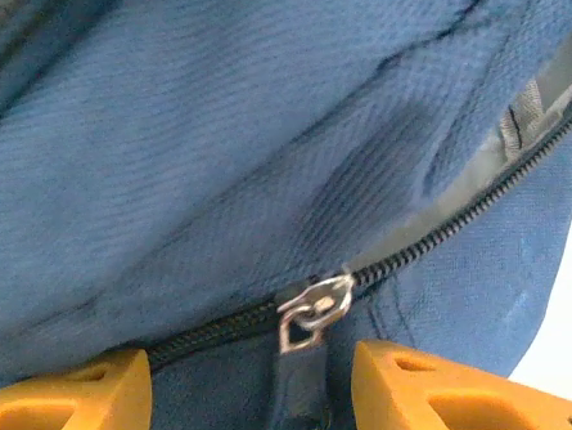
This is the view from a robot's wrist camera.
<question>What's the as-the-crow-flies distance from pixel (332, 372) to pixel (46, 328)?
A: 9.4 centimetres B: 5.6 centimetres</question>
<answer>B</answer>
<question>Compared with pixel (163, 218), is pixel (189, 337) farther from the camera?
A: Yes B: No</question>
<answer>A</answer>
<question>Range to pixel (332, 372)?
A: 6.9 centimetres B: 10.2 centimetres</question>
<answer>B</answer>
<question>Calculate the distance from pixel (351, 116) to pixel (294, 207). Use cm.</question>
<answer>1.6 centimetres</answer>
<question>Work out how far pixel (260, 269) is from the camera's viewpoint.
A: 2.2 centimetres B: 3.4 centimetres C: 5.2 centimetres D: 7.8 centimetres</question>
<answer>D</answer>
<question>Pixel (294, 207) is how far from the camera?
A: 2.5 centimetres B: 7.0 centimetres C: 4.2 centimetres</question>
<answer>B</answer>
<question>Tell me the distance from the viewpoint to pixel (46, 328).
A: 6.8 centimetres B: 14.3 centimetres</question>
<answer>A</answer>
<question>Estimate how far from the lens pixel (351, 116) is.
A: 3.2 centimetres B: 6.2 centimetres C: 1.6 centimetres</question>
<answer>B</answer>
